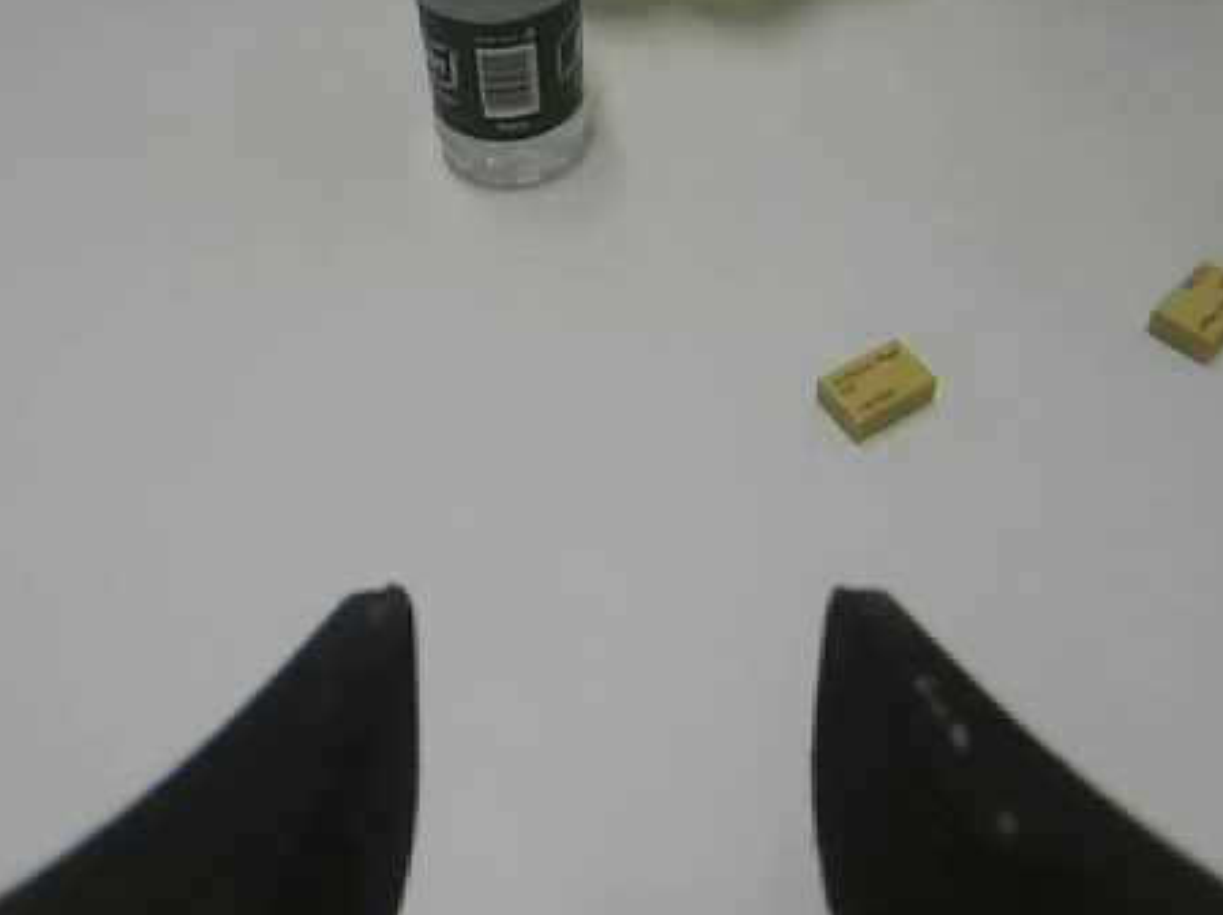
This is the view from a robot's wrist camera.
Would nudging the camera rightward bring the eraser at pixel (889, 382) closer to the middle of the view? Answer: yes
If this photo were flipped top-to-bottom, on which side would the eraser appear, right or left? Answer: right
